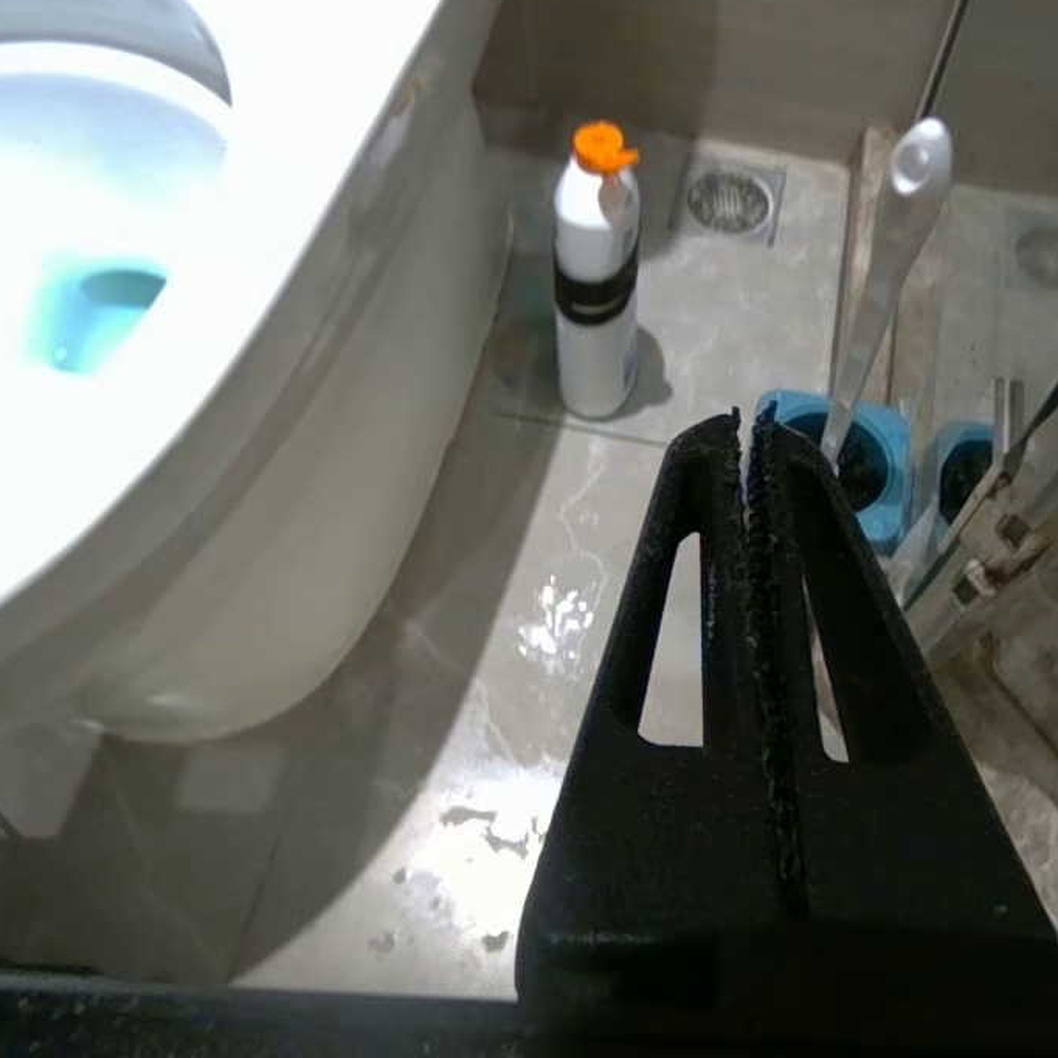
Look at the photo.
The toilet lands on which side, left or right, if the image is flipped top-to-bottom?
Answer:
left
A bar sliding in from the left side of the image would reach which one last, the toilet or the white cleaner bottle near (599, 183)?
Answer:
the white cleaner bottle
